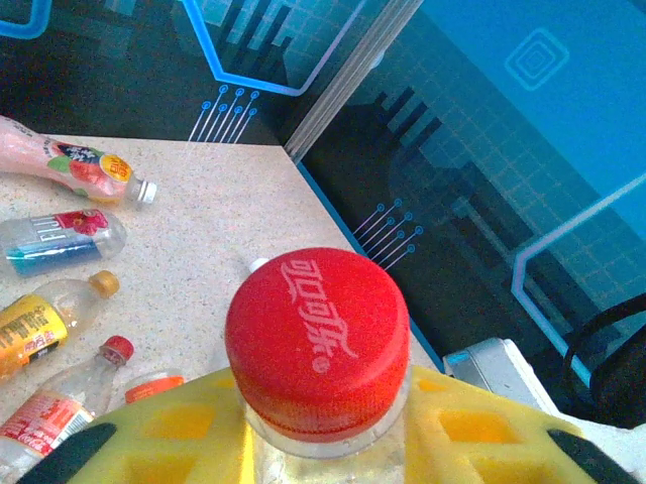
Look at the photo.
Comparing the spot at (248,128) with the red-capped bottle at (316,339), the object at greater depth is the spot at (248,128).
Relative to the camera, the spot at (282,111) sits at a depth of 841 millimetres.
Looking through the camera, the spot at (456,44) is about 705 millimetres away.
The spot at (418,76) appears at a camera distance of 757 millimetres.
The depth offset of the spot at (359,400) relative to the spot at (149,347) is -415 millimetres.
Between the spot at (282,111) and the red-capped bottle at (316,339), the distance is 839 millimetres.
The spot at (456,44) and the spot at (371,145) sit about 246 millimetres from each other.
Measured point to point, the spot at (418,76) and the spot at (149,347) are 662 millimetres apart.
